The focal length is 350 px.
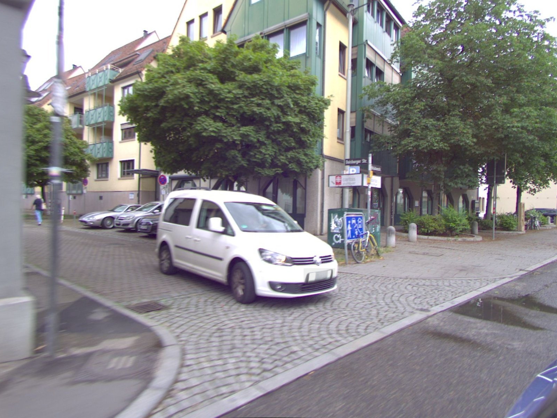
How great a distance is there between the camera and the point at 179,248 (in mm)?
6787

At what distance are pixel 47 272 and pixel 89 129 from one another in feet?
86.1

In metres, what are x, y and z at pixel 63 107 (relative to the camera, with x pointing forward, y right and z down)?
(3.11, -1.97, -0.89)

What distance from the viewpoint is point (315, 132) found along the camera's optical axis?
1213 centimetres

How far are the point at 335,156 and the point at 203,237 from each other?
38.2 feet

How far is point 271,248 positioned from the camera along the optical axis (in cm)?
506

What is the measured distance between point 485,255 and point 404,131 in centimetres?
681

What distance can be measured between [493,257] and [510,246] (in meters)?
3.64

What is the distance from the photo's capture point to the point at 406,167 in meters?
23.0

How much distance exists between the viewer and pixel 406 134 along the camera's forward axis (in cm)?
1567

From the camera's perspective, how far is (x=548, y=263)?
9863mm

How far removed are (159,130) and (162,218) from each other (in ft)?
21.4

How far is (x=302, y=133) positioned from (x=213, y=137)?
2.97m

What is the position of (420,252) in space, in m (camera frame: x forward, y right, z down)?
(11.10, 4.51, 1.34)

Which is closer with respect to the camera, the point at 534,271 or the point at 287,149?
the point at 534,271

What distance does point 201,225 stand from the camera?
6.42 m

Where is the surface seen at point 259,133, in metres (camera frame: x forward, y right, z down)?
(11.27, -0.64, -2.37)

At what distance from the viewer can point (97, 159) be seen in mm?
28185

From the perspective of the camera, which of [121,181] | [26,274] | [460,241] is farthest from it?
[121,181]

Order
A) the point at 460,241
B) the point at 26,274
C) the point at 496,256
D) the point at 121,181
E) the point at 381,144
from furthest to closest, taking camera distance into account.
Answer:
the point at 121,181, the point at 381,144, the point at 460,241, the point at 496,256, the point at 26,274

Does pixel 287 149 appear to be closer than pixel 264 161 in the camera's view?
No

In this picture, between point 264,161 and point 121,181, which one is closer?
point 264,161

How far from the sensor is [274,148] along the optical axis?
1139 centimetres
